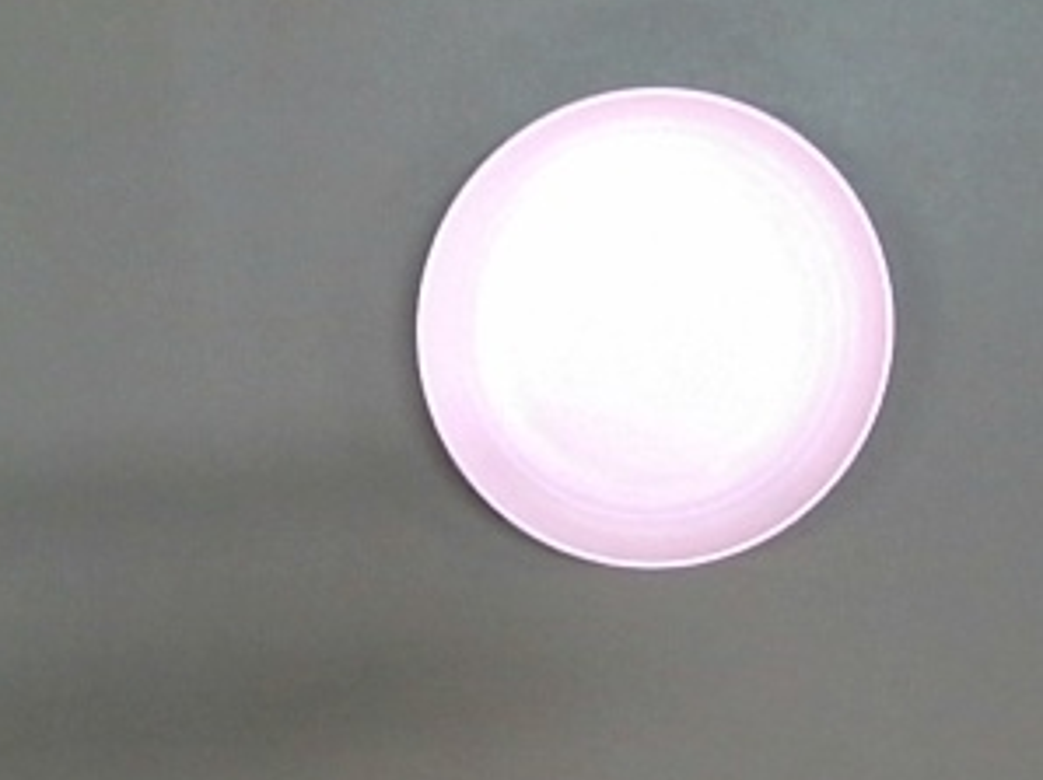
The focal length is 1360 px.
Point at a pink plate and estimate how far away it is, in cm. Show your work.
Pixel: (652, 323)
Endpoints: (414, 328), (894, 328)
Apparent size = 894 - 414 = 480 px
Real size ≈ 20.0 cm
Distance from the camera = focal length × real size / apparent size = 1360 × 20.0 / 480 = 56.7 cm
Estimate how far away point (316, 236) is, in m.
0.57
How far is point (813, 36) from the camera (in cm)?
56.3
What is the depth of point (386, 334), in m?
0.58
